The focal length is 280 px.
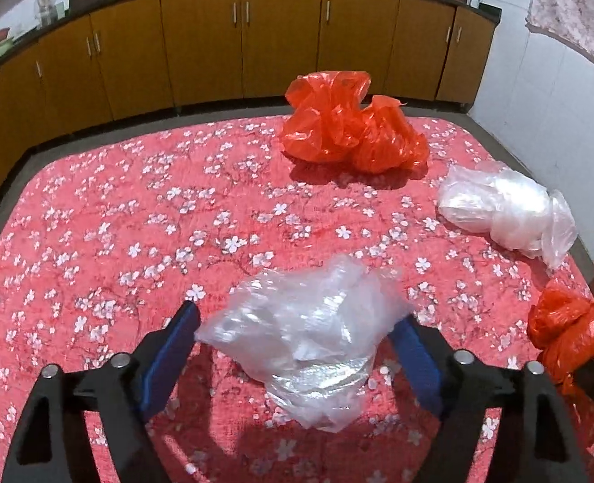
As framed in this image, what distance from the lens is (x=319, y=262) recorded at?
0.155 meters

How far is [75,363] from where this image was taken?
4.06 inches

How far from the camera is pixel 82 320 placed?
11.9 centimetres

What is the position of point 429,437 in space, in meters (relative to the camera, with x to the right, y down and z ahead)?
(0.061, 0.091, 0.093)

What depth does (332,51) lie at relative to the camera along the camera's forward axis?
3.781 feet

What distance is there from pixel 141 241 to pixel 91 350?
0.254 feet

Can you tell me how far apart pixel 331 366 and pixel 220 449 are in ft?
0.207

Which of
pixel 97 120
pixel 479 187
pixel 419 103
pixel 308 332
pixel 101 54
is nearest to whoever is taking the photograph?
pixel 308 332

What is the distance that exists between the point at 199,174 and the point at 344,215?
0.377 feet

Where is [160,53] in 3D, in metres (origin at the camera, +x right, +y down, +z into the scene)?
(-0.658, -0.896, 0.978)

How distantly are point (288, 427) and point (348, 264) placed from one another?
0.245 feet

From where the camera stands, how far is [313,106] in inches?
6.59

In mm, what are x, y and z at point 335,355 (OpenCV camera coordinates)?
(13, 39, 89)

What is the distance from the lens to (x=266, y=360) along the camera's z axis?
0.290 feet

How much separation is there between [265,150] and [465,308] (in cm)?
19.1

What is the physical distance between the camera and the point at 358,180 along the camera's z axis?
0.202 meters

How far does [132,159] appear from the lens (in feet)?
0.709

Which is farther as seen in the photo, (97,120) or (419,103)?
(419,103)

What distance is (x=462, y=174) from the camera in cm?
17.2

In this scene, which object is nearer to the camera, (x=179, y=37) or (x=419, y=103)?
(x=179, y=37)

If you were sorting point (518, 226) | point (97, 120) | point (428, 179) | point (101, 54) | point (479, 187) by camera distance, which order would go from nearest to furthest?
1. point (518, 226)
2. point (479, 187)
3. point (428, 179)
4. point (101, 54)
5. point (97, 120)

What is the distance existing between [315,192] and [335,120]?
2.05 inches

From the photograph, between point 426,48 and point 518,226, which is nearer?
point 518,226
